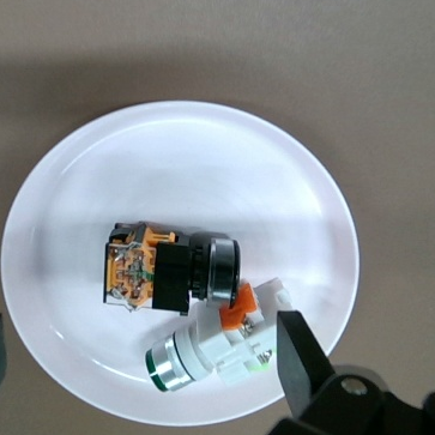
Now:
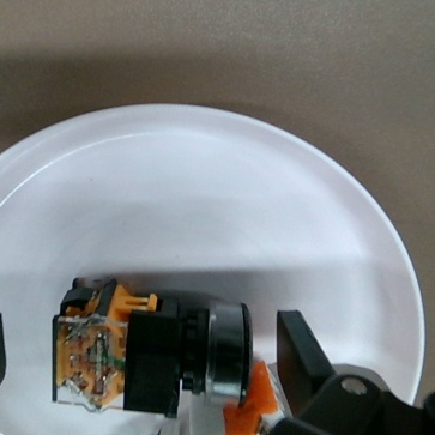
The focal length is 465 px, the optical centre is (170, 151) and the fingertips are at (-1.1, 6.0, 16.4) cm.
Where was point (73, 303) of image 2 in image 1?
[117, 237]
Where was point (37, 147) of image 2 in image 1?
[92, 131]
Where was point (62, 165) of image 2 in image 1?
[109, 143]
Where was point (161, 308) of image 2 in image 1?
[178, 241]
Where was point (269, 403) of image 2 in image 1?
[251, 306]
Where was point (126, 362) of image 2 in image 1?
[154, 275]
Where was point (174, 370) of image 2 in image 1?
[187, 282]
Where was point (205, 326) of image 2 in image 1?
[208, 254]
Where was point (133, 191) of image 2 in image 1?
[159, 160]
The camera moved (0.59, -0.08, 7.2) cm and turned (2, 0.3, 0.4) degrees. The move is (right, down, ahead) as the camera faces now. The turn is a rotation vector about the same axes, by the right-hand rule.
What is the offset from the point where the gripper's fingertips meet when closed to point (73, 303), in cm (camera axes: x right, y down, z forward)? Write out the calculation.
Match in image 1: (117, 237)
Lens distortion: small
With the camera's turn undone = (117, 237) rotated by (-2, -0.3, -0.4) degrees = (115, 254)
Shift in y = 254 - 303 = -49 px
Pixels from centre = 254 - 151 = 103 px
Depth = (focal length · move down - pixels from centre · move ahead) / shift = (465 · (-0.08) - 103 · 7.2) / (-49) = (-37.2 - 741.6) / (-49) = -778.8 / (-49) = 15.9 cm
Right of the camera = (x - centre x) · depth / focal length = (73 - 170) · 15.9 / 465 = -3.3 cm
Down from the camera = (y - centre y) · depth / focal length = (303 - 151) · 15.9 / 465 = 5.2 cm
From the fingertips = (right, down, depth) - fingertips = (-3.3, 5.2, 15.9) - (-1.1, 6.0, 16.4) = (-2.2, -0.8, -0.5) cm
Between the fingers? maybe
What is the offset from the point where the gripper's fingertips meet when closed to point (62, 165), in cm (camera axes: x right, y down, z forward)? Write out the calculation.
Match in image 1: (109, 143)
Lens distortion: small
With the camera's turn undone = (109, 143) rotated by (-2, -0.3, -0.4) degrees = (107, 160)
Shift in x = 107 - 62 = 45 px
Pixels from centre = 107 - 170 = -63 px
Depth = (focal length · move right - pixels from centre · move ahead) / shift = (465 · 0.59 - (-63) · 7.2) / 45 = (274.35 - (-453.6)) / 45 = 727.95 / 45 = 16.2 cm
Right of the camera = (x - centre x) · depth / focal length = (62 - 170) · 16.2 / 465 = -3.8 cm
Down from the camera = (y - centre y) · depth / focal length = (165 - 151) · 16.2 / 465 = 0.5 cm
From the fingertips = (right, down, depth) - fingertips = (-3.8, 0.5, 16.2) - (-1.1, 6.0, 16.4) = (-2.7, -5.5, -0.2) cm
Between the fingers? no
